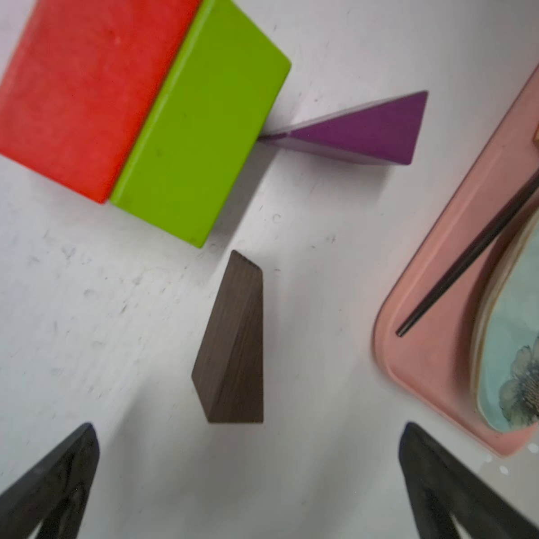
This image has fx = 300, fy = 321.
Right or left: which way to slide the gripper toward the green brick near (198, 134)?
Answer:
left
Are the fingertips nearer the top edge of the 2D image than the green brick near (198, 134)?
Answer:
nope
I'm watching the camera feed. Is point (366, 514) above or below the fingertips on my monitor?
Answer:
below
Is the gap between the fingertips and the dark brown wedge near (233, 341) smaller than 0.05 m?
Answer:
yep
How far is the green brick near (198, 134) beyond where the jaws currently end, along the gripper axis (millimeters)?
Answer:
30 mm
